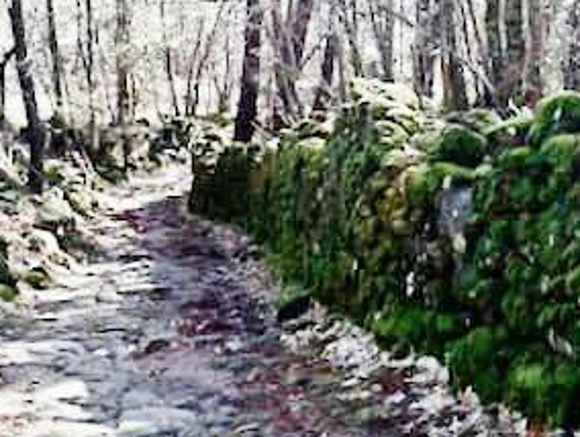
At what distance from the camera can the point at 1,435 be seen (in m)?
6.32

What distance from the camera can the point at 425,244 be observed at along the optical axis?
7.04 meters

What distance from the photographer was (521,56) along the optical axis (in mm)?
8241

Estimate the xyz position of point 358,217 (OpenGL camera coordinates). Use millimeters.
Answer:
(527, 8, -8669)

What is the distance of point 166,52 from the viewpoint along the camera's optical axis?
34.4 m

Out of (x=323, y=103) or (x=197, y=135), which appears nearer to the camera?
(x=323, y=103)

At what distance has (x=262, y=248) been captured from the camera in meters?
14.0

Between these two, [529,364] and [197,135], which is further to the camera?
[197,135]

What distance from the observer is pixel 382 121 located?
9.13 meters

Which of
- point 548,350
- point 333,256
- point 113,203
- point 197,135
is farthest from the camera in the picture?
point 197,135

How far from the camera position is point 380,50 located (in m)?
13.0

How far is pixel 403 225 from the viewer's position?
7423mm

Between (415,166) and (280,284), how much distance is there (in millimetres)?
3928

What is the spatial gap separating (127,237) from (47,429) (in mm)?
11758

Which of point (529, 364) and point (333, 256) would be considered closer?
point (529, 364)

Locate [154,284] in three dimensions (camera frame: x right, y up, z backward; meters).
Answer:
(-1.56, -0.76, -12.78)

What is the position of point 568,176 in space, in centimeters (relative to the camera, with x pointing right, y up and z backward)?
(136, 21, -554)

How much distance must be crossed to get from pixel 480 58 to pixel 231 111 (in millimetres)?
28453

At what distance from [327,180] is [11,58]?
10.1 metres

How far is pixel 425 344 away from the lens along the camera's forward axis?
22.1ft

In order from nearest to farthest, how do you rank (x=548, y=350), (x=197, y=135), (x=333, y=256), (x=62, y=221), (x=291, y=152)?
(x=548, y=350), (x=333, y=256), (x=291, y=152), (x=62, y=221), (x=197, y=135)

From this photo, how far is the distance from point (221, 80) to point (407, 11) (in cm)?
2477

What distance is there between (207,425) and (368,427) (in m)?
1.05
